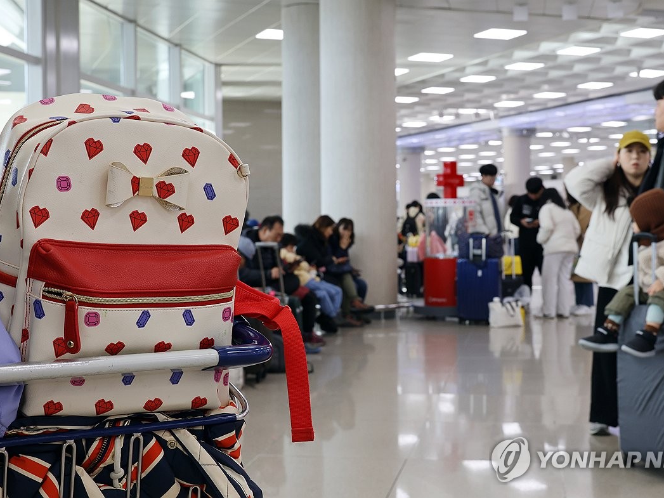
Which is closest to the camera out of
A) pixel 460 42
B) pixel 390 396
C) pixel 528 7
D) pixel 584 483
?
pixel 584 483

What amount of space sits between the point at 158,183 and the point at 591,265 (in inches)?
126

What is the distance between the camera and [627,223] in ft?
13.2

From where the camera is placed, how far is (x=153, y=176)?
54.2 inches

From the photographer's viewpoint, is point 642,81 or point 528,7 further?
point 642,81

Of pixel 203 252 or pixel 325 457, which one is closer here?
pixel 203 252

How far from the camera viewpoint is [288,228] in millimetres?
12805

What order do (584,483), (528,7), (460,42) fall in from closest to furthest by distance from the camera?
1. (584,483)
2. (528,7)
3. (460,42)

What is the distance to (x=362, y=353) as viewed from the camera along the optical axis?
7340mm

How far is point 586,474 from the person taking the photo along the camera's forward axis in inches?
142

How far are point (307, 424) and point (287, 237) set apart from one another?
6480mm

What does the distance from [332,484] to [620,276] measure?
1.77m

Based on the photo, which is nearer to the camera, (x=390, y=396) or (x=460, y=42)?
(x=390, y=396)

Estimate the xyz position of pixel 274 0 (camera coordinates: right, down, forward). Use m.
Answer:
(-0.87, -3.76, 12.15)

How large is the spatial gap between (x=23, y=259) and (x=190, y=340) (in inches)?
12.2

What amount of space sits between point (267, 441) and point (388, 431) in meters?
0.68

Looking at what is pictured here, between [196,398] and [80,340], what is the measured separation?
243mm

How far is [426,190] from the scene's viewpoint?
1806 inches

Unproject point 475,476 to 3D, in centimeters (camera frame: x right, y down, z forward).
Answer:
(65, 102, 359)

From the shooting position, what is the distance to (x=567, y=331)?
29.2ft

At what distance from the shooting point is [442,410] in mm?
4941

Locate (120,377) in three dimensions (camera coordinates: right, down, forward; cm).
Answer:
(-36, 22, 138)

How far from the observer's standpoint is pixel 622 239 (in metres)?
4.01
